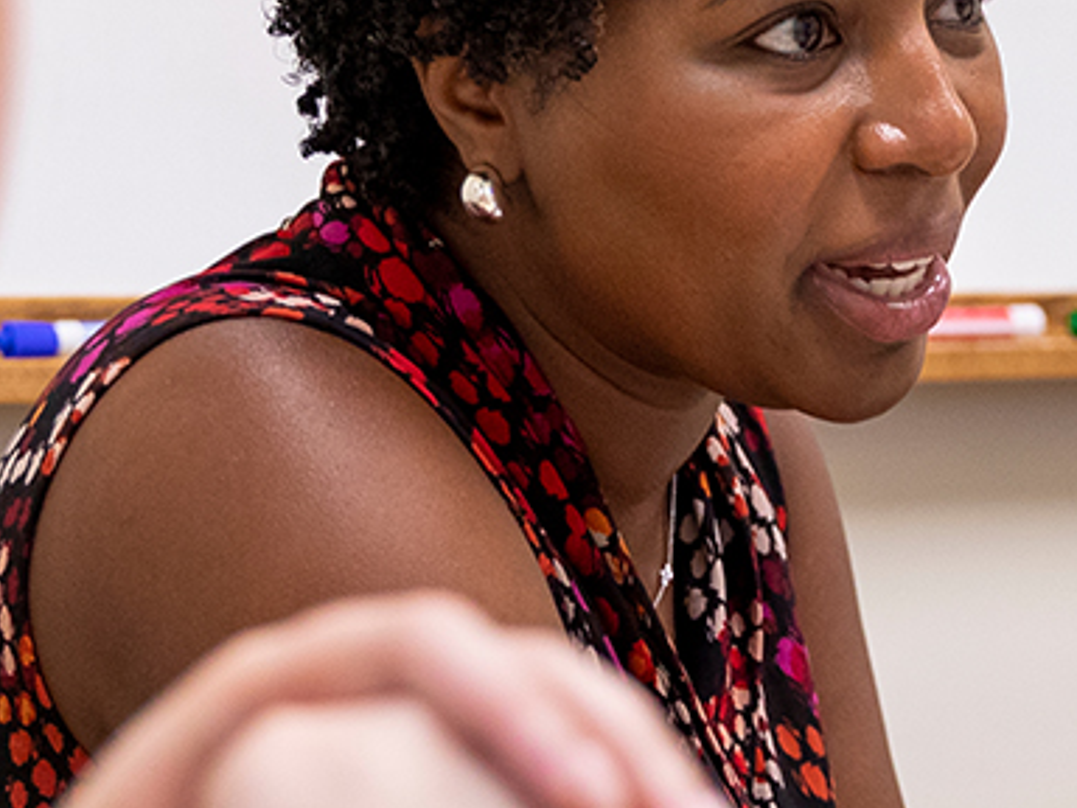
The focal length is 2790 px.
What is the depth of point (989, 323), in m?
1.914
